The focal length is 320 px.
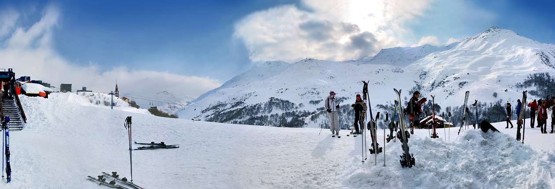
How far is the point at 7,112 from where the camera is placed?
22069 millimetres

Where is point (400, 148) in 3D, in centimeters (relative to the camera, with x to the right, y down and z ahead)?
(376, 166, 988)

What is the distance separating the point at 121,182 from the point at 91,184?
871 mm

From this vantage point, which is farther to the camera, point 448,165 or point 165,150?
point 165,150

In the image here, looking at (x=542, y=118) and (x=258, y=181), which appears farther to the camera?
(x=542, y=118)

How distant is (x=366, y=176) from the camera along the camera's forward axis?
903cm

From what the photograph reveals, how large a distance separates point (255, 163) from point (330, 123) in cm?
544

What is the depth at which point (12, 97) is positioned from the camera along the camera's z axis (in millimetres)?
24385

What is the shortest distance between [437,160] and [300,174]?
4.07 m

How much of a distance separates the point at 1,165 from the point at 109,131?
9813 mm

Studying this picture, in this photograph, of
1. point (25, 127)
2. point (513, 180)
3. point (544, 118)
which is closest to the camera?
point (513, 180)

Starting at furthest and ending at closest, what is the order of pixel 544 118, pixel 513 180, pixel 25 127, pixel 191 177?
pixel 25 127, pixel 544 118, pixel 191 177, pixel 513 180

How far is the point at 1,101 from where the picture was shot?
23620 millimetres

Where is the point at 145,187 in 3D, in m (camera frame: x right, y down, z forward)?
(-4.26, 2.99, 10.42)

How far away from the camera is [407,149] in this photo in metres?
9.15

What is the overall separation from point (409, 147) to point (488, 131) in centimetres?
308

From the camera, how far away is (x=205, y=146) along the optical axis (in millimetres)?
16289

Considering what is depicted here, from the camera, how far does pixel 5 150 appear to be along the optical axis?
976cm

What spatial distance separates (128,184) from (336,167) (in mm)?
6715

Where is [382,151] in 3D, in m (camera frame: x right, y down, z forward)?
(3.32, 1.80, 10.20)

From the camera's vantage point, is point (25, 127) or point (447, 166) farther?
point (25, 127)

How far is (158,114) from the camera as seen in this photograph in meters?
69.7

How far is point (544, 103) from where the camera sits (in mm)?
16737
